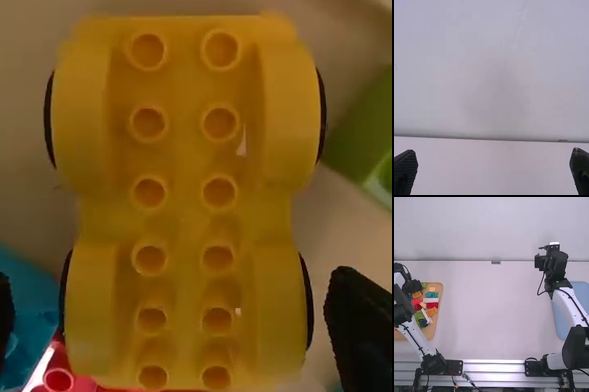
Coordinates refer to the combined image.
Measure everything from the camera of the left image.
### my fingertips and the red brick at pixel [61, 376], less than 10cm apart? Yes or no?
yes

